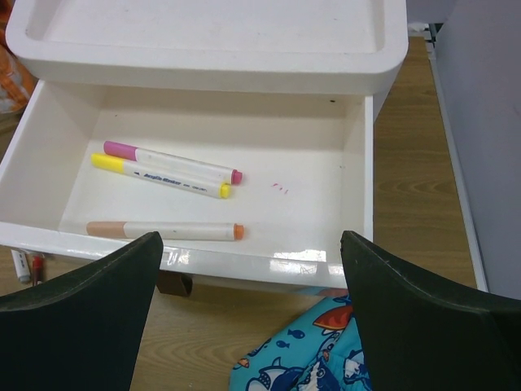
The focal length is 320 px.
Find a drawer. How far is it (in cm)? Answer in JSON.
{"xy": [301, 148], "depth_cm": 27.8}
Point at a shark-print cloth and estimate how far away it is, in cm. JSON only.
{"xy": [315, 354], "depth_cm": 33.9}
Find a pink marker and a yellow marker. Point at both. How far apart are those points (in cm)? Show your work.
Pink marker: at (129, 152), depth ≈ 27.0 cm
Yellow marker: at (183, 181), depth ≈ 26.2 cm
Gap across the image ≈ 5.5 cm
Depth gap = 27.0 - 26.2 = 0.8 cm
Distance = sqrt(gap across the image^2 + depth gap^2) = sqrt(5.5^2 + 0.8^2) = 5.6 cm
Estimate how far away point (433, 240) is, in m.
0.413
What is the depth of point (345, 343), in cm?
35.3
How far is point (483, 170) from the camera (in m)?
0.460
